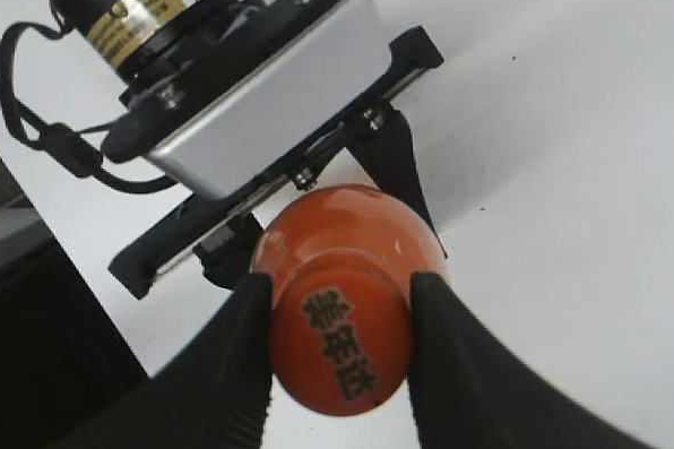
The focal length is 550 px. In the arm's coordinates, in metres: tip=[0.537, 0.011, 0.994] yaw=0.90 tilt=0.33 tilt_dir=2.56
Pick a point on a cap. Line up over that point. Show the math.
Cap: at (340, 338)
Where the gripper would land: (343, 315)
Error right in the image ~ 0.000 m
Error up in the image ~ 0.001 m
Image right, in the arm's axes = (cos(yaw), sin(yaw)) = (cos(0.90), sin(0.90)) = (0.622, 0.783)
Image up, in the arm's axes = (-sin(yaw), cos(yaw)) = (-0.783, 0.622)
Move = error right * image right + error up * image up = 0.000 * (0.622, 0.783) + 0.001 * (-0.783, 0.622) = (-0.001, 0.001) m
Target = tip + move = (0.537, 0.011) + (-0.001, 0.001) = (0.536, 0.012) m
Length of the move = sqrt((-0.001)**2 + 0.001**2) = 0.001 m
Lined up before moving (within 0.02 m)? 0.001 < 0.02, so yes
